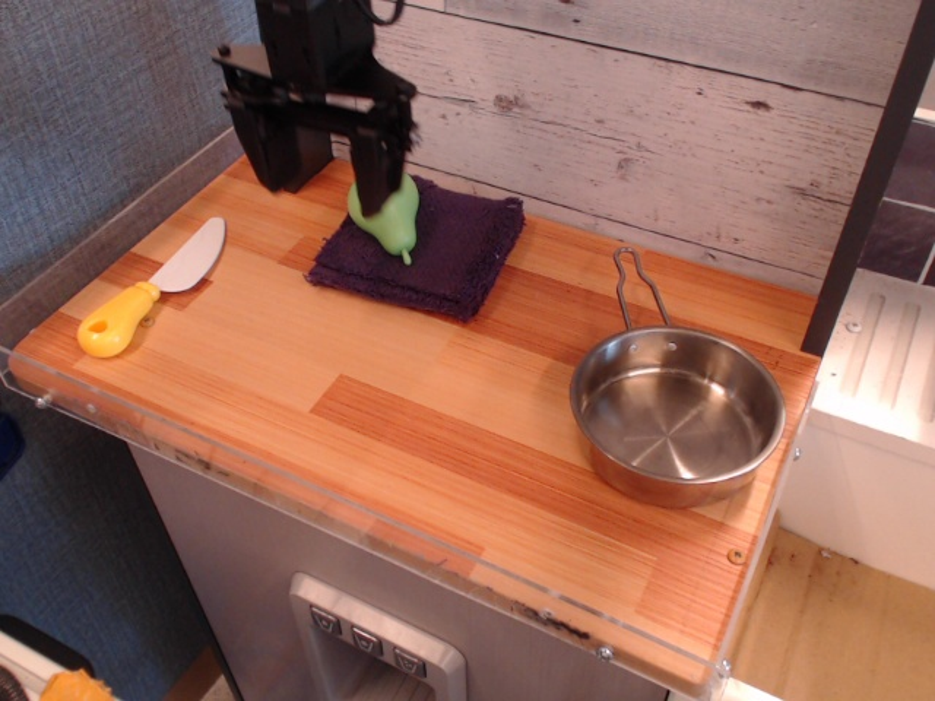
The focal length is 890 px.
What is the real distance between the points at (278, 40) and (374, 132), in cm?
5.4
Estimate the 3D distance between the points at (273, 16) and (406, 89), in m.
0.06
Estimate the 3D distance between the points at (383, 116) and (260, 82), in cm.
7.0
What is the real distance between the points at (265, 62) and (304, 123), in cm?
3.1
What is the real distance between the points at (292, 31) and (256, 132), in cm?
6.1
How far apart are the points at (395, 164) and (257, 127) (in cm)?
6.5
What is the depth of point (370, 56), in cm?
39.7
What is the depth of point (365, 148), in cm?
38.7
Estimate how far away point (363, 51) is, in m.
0.40
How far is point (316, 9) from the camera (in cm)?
35.8
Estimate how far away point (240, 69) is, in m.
0.40
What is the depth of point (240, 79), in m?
0.41
